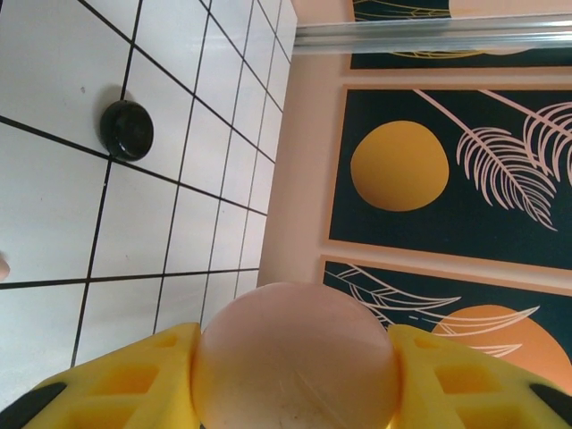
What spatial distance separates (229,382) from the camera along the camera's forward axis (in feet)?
0.24

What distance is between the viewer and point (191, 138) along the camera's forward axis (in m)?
0.40

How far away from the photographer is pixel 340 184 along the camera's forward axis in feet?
2.30

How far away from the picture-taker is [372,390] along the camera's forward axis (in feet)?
0.24

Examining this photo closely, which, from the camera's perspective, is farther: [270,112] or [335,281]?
[335,281]

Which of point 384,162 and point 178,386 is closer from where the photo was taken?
point 178,386

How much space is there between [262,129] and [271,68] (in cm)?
10.7

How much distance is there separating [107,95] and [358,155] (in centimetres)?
51.1

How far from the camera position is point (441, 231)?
64.5cm

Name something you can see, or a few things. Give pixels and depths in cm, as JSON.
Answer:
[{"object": "black charging case", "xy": [126, 130], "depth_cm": 27.6}, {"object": "pink charging case", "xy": [294, 366], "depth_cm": 7.3}]

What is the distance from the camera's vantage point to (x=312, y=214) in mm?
708

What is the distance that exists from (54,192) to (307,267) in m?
0.51

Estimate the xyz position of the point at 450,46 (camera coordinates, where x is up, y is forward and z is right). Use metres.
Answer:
(0.324, 0.668, 0.318)

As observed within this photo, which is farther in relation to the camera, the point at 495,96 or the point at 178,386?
the point at 495,96

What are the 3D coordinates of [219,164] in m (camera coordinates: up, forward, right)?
(0.068, 0.466, -0.085)

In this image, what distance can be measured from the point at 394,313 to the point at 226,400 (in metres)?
0.63

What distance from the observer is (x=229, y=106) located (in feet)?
1.55

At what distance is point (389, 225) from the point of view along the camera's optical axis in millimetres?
670
